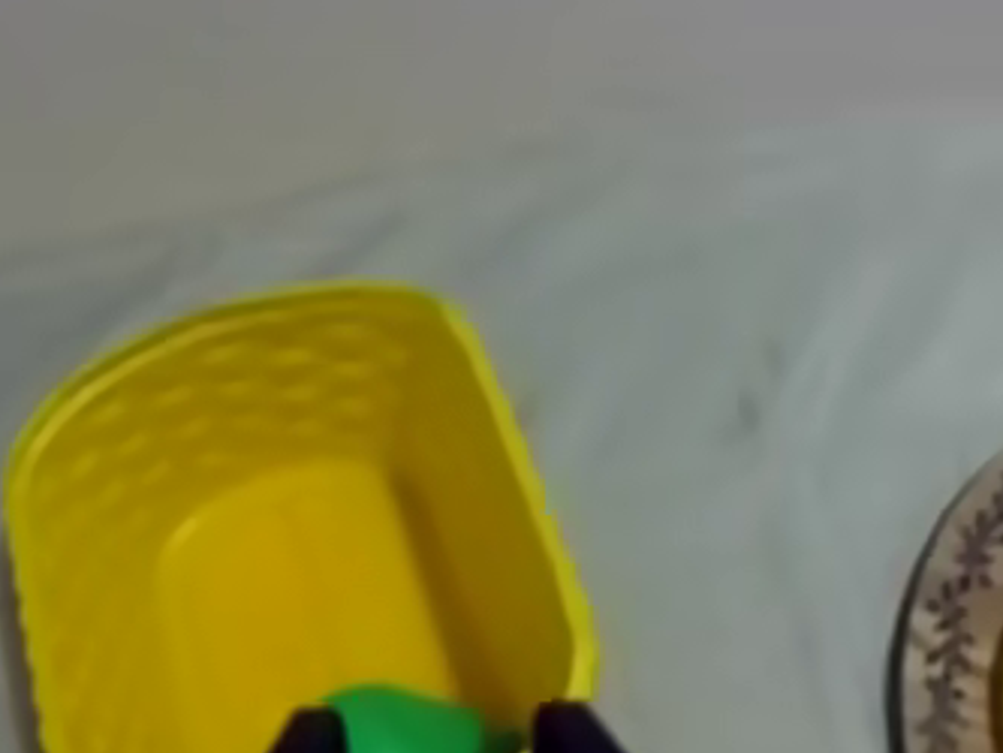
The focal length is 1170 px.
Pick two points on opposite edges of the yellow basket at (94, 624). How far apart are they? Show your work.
Actual size ≈ 19.8 cm
Edge pixels: (28, 670), (558, 531)
Size in pixels = sqrt((558 - 28)^2 + (670 - 531)^2) = 548 px
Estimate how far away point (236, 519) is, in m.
0.549
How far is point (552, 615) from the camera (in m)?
0.405
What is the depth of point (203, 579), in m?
0.538
